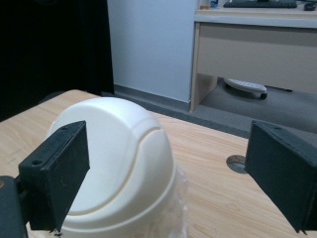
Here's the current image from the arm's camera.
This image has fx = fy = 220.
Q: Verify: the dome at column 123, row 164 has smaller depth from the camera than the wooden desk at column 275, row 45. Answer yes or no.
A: yes
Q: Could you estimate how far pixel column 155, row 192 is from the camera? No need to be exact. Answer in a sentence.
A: In this image, the depth of pixel column 155, row 192 is roughly 17 centimeters.
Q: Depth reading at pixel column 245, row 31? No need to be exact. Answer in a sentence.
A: In this image, the depth of pixel column 245, row 31 is roughly 123 centimeters.
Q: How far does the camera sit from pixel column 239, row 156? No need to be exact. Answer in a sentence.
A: In this image, the depth of pixel column 239, row 156 is roughly 42 centimeters.
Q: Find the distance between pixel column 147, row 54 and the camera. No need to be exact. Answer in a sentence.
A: Measured from the camera, pixel column 147, row 54 is 156 centimeters away.
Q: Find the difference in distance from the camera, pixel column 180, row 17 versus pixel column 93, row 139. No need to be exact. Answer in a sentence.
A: Relative to pixel column 93, row 139, pixel column 180, row 17 is further back by 116 centimeters.
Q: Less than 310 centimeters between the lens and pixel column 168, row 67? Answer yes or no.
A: yes
